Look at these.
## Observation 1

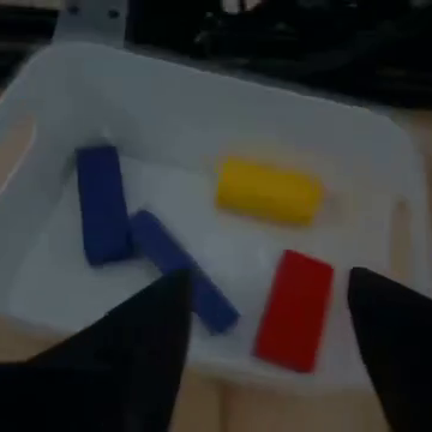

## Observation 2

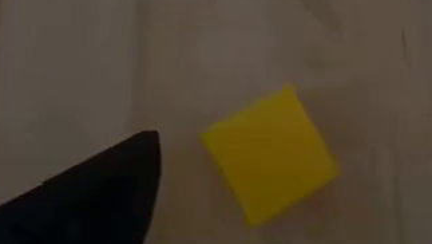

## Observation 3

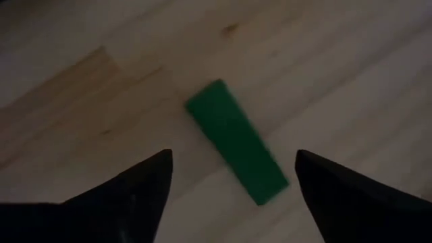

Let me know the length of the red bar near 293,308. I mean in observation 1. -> 2.5 inches end to end.
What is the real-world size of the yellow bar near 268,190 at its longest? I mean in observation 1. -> Roughly 2.5 inches at its longest.
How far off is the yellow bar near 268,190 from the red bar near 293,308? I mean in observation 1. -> Looks like 2.7 inches.
